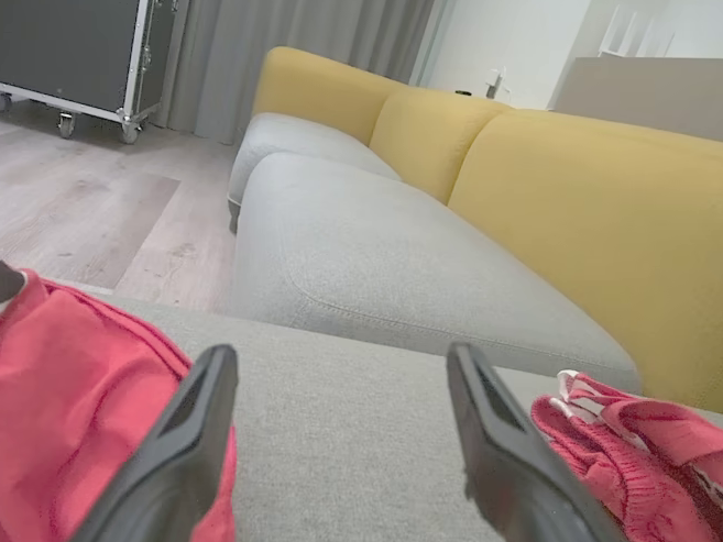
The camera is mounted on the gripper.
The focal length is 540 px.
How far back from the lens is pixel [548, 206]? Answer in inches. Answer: The camera is 48.1 inches from pixel [548, 206].
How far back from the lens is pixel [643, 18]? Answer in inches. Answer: The camera is 72.8 inches from pixel [643, 18].
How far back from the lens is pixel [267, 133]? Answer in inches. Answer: The camera is 77.5 inches from pixel [267, 133].
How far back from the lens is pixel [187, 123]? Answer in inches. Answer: The camera is 135.4 inches from pixel [187, 123].
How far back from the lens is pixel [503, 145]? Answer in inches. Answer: The camera is 60.1 inches from pixel [503, 145].
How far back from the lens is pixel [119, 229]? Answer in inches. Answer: The camera is 61.6 inches from pixel [119, 229].
